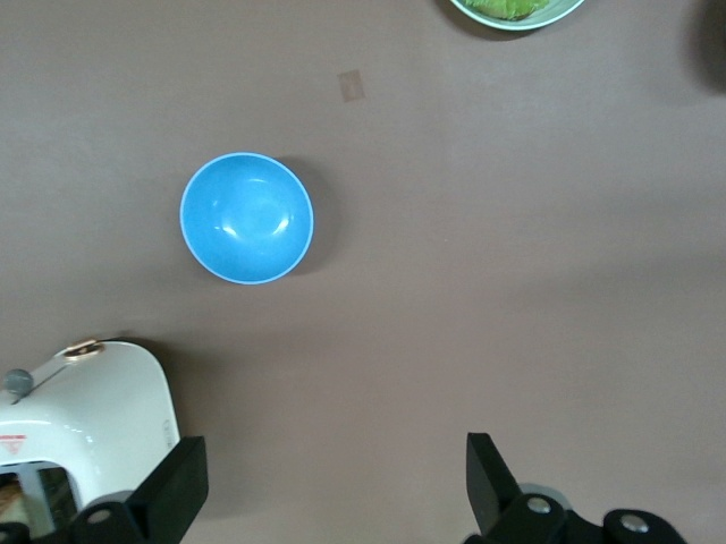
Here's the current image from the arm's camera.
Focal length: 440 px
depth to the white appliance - 44 centimetres
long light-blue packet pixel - no long light-blue packet in this image
